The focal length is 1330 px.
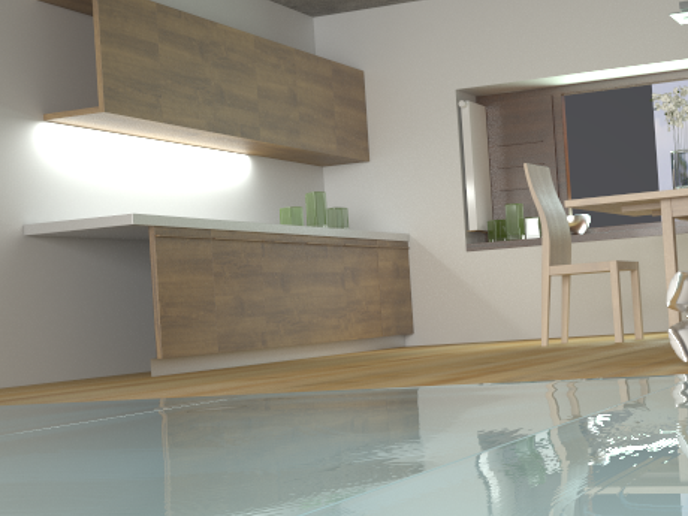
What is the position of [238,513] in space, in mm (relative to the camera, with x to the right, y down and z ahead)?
(-122, 298, 1560)

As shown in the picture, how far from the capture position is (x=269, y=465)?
6.77 feet

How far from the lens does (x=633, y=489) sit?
1493mm

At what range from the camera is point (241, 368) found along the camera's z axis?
7003 mm

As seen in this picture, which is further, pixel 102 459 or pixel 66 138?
pixel 66 138

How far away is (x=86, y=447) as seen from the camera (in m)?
2.67

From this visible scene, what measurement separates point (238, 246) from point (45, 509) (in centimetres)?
569

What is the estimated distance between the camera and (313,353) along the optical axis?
8235 millimetres

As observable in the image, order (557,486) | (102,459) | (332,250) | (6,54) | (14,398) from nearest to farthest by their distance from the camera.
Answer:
(557,486) → (102,459) → (14,398) → (6,54) → (332,250)

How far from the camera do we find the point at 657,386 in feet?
10.6

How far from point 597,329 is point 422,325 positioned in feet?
4.24

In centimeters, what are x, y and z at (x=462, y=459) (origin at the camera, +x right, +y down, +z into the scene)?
(17, 30, 194)

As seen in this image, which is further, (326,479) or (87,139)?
(87,139)

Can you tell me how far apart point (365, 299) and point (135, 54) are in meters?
2.46

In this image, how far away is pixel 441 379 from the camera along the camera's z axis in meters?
4.38

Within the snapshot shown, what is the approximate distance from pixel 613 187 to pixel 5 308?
444 centimetres

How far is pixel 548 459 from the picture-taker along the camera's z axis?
1.85m

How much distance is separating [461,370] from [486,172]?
473 centimetres

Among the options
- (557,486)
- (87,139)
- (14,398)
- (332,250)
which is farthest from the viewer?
(332,250)

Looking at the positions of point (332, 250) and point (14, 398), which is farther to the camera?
point (332, 250)

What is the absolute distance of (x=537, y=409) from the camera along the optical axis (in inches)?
110

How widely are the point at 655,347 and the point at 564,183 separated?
3666 millimetres

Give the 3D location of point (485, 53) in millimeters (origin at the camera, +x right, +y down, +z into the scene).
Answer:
(988, -1431, 9236)
